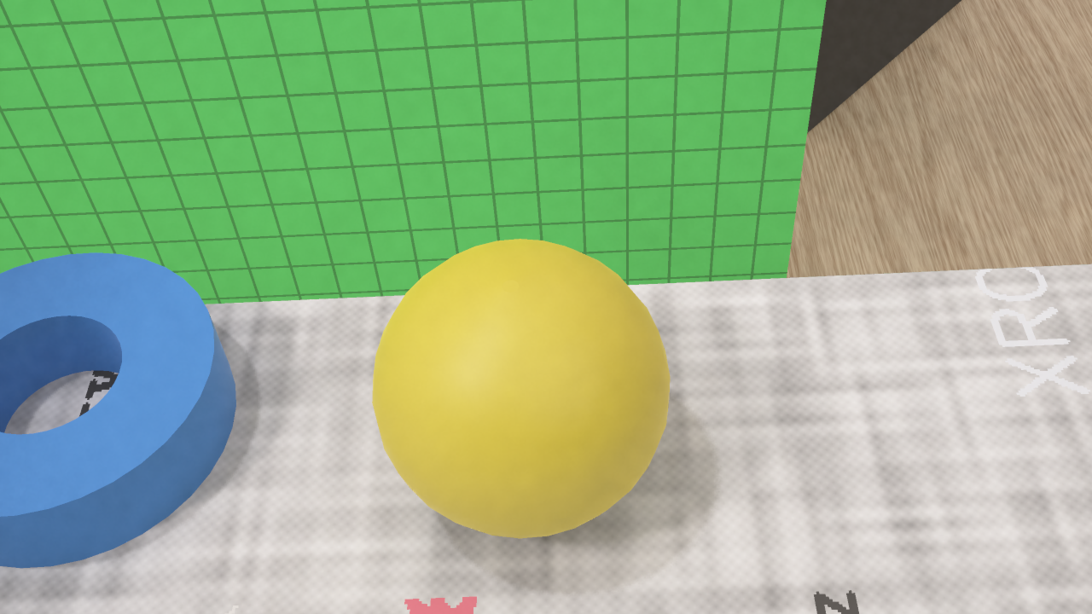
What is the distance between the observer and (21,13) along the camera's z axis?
24.85 inches

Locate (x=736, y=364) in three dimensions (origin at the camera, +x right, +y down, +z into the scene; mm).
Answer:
(43, 13, 265)

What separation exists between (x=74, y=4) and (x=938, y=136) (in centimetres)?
120.5

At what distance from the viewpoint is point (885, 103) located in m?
1.61

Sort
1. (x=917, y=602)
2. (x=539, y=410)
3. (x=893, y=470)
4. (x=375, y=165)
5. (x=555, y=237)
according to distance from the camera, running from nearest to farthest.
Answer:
(x=539, y=410)
(x=917, y=602)
(x=893, y=470)
(x=375, y=165)
(x=555, y=237)

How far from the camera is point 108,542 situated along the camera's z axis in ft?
0.78

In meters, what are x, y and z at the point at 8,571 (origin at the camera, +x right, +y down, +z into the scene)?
(-0.108, 0.053, 0.239)

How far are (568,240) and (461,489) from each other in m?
0.56

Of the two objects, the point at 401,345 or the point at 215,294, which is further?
the point at 215,294

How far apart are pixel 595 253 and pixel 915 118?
0.96 meters

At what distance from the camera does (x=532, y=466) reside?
0.20m

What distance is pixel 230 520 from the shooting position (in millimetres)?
244

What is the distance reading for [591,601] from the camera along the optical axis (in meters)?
0.23

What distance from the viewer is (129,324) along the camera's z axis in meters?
0.26

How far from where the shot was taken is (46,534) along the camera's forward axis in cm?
23.1

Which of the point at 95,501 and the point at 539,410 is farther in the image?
the point at 95,501

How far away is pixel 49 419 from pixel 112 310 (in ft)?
0.10
